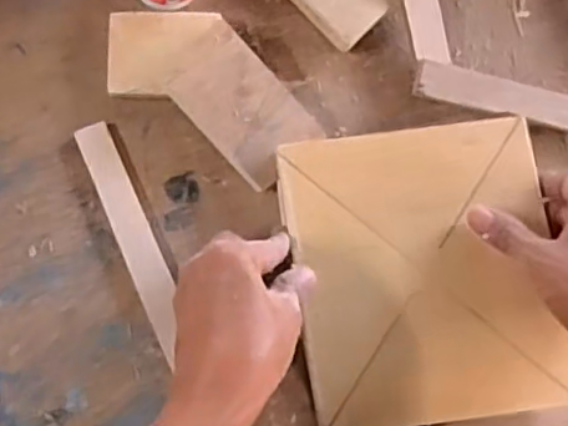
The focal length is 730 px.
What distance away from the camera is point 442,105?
47.0cm

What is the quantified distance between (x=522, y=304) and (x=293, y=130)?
16.3 cm

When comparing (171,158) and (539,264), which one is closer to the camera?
(539,264)

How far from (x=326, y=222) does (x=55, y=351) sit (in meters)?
0.174

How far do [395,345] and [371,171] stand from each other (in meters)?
0.101

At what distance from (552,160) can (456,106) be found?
70 millimetres

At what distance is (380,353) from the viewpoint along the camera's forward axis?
16.44 inches

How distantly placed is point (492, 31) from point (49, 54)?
0.285 metres

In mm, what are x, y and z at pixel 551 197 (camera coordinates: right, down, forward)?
(154, -9, 441)

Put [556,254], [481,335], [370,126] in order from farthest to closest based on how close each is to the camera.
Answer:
[370,126] → [481,335] → [556,254]

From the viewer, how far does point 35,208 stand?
42.9 centimetres

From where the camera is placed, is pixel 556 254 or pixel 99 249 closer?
pixel 556 254

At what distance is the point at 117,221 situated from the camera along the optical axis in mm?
431

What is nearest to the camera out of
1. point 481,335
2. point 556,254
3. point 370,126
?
point 556,254

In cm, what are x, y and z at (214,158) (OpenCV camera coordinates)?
(-4.3, -3.3, 44.9)

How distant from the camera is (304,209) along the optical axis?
423 millimetres

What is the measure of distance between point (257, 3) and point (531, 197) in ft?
0.677

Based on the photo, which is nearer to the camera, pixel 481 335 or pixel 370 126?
pixel 481 335

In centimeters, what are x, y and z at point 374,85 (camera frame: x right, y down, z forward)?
(5.7, -8.1, 47.1)

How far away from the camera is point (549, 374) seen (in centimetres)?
42.4

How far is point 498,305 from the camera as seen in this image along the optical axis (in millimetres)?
423

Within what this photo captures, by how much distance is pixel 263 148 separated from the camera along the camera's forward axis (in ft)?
1.441

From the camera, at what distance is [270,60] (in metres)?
0.467
